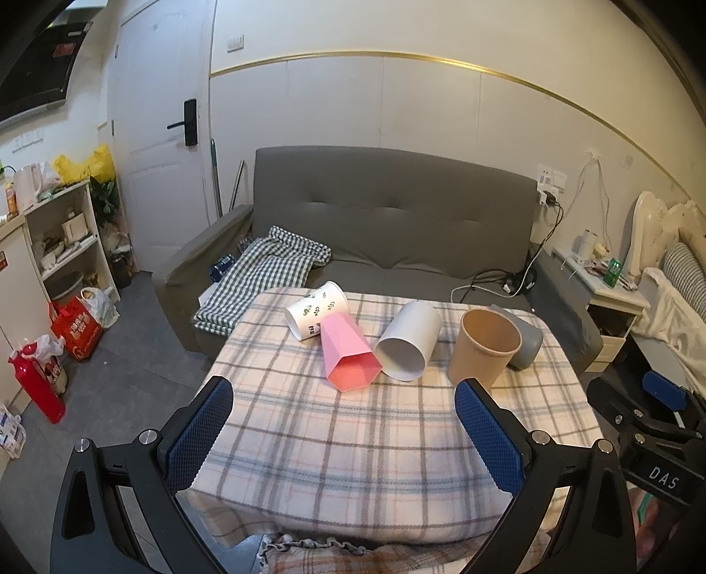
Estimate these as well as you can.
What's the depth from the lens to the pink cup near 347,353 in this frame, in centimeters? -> Approx. 30.4 cm
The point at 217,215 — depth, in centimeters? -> Approx. 113.6 cm
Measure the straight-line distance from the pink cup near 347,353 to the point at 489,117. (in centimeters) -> Approx. 107.9 cm
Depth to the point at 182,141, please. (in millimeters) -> Approx. 1035 mm
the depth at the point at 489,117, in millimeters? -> Approx. 769 mm
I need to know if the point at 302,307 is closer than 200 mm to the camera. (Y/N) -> N
